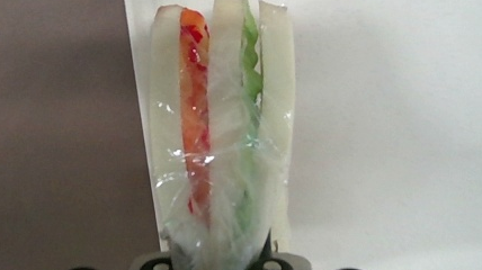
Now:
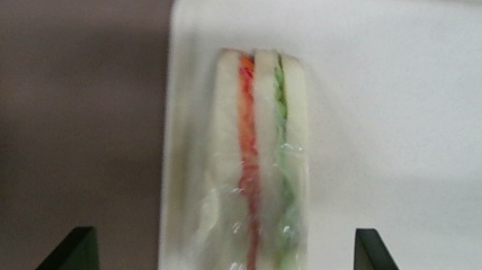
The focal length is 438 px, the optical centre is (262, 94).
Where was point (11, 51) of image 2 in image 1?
out of view
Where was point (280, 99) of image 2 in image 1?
moved
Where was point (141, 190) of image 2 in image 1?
[131, 163]
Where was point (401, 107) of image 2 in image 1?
[412, 16]
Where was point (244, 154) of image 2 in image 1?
moved
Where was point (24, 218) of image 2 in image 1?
[13, 213]
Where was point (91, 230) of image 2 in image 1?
on the gripper
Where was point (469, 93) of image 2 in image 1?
out of view
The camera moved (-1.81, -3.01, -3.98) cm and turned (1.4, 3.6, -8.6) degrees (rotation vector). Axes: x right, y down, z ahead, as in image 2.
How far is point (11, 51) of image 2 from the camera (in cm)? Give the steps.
Match in image 1: out of view, so can't triangulate
Estimated depth ~ 26.9 cm
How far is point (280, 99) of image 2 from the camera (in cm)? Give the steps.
Match in image 1: it moved, so can't triangulate
Estimated depth ~ 23.6 cm
